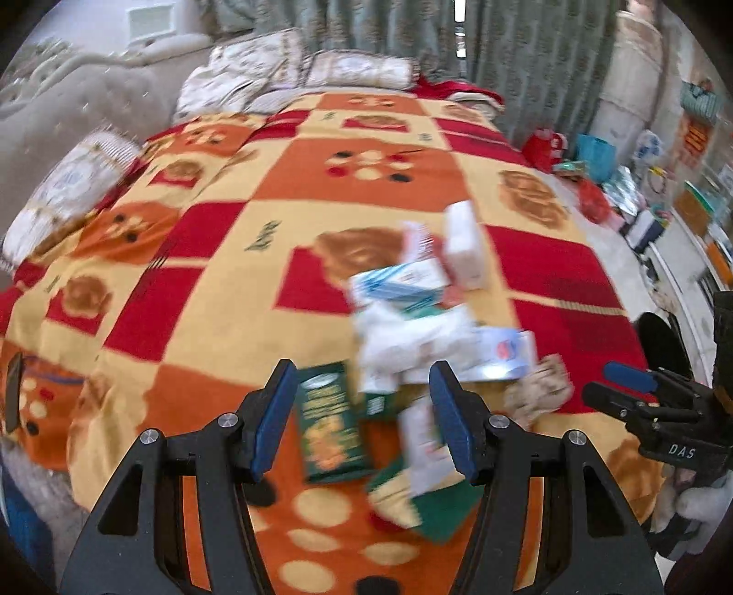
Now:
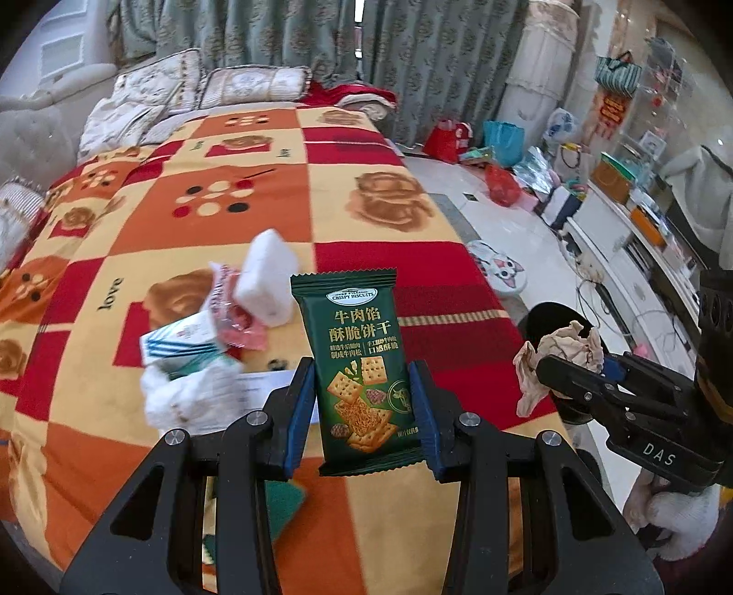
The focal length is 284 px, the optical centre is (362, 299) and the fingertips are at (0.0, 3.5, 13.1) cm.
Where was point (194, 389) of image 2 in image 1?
[454, 329]
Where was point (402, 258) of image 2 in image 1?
[552, 251]
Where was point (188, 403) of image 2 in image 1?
[446, 341]
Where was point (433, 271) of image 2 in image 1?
[575, 267]
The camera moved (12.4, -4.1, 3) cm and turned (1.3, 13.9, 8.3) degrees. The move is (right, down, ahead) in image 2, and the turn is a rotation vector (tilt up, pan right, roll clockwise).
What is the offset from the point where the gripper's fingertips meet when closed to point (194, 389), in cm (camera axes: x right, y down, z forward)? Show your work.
In image 1: (454, 329)
Lens distortion: too large to triangulate
Depth by eye ≈ 15.0 cm
Right of the camera ≈ -10.7 cm
Down from the camera ≈ 5.7 cm
From the fingertips = (right, down, depth) − fingertips = (-10.7, 5.7, 15.0) − (0.0, 3.5, 13.1) = (-10.7, 2.2, 1.9) cm
Is that point where the fingertips would close? no
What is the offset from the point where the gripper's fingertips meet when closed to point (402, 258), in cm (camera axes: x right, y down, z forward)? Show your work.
In image 1: (552, 251)
Lens distortion: too large to triangulate
Depth by eye ≈ 36.9 cm
Right of the camera = (x − centre x) × depth ÷ focal length = (402 − 362) × 36.9 ÷ 284 = 5.2 cm
Down from the camera = (y − centre y) × depth ÷ focal length = (258 − 299) × 36.9 ÷ 284 = -5.3 cm
From the fingertips = (right, down, depth) − fingertips = (5.2, -5.3, 36.9) − (0.0, 3.5, 13.1) = (5.2, -8.8, 23.8) cm
Is that point where the fingertips would close? no
